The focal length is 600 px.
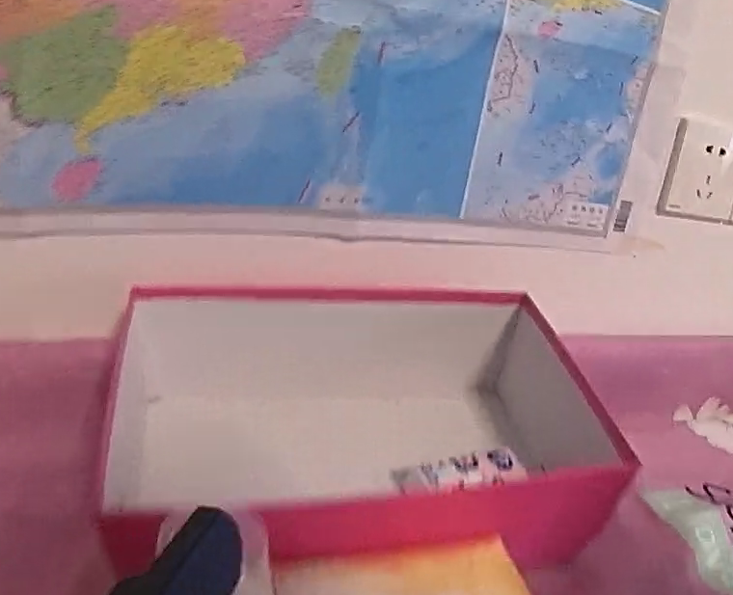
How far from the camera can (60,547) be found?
0.30 m

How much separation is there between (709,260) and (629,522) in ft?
0.92

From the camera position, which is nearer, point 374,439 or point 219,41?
point 219,41

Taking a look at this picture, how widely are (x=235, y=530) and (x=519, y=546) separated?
0.24 m

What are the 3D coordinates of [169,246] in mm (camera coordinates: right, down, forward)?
(-139, -37, 399)

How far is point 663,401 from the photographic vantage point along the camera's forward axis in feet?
1.71

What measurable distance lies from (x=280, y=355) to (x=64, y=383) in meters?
0.17

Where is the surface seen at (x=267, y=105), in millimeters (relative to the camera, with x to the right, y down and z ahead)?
(-68, -124, 370)

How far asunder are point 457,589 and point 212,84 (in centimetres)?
32.4

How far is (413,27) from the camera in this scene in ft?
1.19

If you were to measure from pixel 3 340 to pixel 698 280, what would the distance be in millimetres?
614

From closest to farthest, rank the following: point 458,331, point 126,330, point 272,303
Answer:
point 126,330, point 272,303, point 458,331

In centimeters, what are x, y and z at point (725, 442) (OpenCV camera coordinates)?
(32.9, 13.2, 46.3)

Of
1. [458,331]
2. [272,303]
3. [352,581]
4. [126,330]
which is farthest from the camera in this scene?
[458,331]

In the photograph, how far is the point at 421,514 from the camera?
267 millimetres

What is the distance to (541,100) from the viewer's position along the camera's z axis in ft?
1.32

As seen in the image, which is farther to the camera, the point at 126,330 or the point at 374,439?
the point at 374,439

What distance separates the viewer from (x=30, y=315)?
39.5cm

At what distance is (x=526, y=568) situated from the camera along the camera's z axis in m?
0.33

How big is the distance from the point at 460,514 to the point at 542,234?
25.7 centimetres

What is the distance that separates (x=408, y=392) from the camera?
0.46 meters

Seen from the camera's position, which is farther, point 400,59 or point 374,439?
point 374,439

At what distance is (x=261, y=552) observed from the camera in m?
0.21
